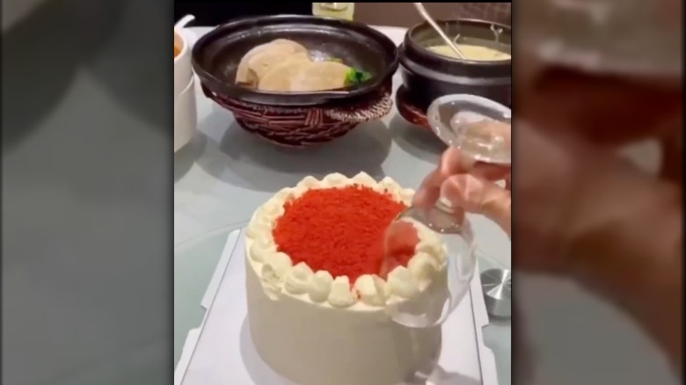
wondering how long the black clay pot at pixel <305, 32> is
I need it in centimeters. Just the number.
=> 23.4
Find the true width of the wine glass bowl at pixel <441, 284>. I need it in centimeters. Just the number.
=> 8.1
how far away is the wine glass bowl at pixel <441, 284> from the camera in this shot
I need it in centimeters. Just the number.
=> 82.7
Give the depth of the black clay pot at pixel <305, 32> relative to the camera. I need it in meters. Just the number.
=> 1.183
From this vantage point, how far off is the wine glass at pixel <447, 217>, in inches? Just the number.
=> 30.3
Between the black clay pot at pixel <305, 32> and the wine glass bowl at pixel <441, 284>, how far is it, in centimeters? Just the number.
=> 45.9
